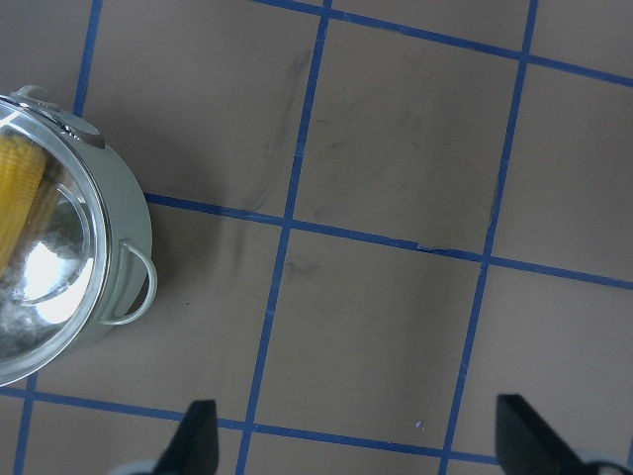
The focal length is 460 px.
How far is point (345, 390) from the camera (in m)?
0.534
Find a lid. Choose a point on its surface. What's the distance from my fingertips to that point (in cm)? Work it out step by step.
Where the fingertips would meet: at (353, 406), depth ≈ 16.0 cm
Lid: at (53, 237), depth ≈ 45.5 cm
Ahead = object depth - fingertip depth = 45.5 - 16.0 = 29.5 cm
Right of the fingertips ≈ -27.9 cm
Down from the fingertips ≈ -5.8 cm
Distance = √(ahead² + right² + down²) = √(29.5² + (-27.9)² + (-5.8)²) = 41.0 cm
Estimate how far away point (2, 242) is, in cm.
41.3
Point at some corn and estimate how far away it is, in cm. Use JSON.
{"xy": [23, 158], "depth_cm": 40.4}
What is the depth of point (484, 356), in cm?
54.6
